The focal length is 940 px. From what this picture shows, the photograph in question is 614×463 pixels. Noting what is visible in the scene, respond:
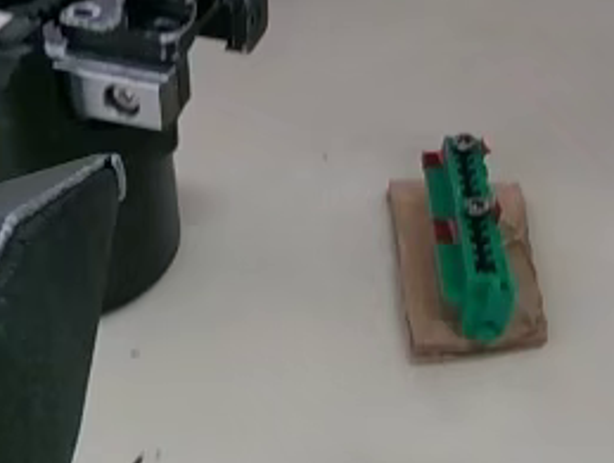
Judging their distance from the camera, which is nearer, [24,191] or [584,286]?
[24,191]

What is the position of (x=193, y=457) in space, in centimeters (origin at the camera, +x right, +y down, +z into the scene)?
(-1.9, 3.9, 17.0)

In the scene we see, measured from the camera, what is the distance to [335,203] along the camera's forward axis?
0.218 meters

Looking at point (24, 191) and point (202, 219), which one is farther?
point (202, 219)

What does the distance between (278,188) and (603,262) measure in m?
0.075

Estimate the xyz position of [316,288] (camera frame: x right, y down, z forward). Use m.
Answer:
(0.002, 0.011, 0.199)

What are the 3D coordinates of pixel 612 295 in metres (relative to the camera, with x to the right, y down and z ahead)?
(0.064, 0.013, 0.196)

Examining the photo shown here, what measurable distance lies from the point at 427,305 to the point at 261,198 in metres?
0.051

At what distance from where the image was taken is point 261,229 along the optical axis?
0.695 ft

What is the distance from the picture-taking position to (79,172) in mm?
92

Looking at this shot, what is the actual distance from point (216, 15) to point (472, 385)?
83 mm

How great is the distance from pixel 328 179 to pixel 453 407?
6.9cm

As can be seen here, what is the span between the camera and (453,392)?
179mm

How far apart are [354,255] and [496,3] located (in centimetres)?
12.0

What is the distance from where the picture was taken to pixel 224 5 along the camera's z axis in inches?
6.33

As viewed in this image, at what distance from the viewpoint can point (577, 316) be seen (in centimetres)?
19.2

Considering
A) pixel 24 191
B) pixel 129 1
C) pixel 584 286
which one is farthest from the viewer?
pixel 584 286

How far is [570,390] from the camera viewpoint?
17.9 cm

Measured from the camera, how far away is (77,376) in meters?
0.091

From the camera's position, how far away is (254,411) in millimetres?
176

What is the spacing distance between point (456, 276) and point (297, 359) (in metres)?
0.035

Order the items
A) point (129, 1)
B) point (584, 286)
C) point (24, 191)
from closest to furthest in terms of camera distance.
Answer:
point (24, 191) < point (129, 1) < point (584, 286)

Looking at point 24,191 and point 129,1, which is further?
point 129,1
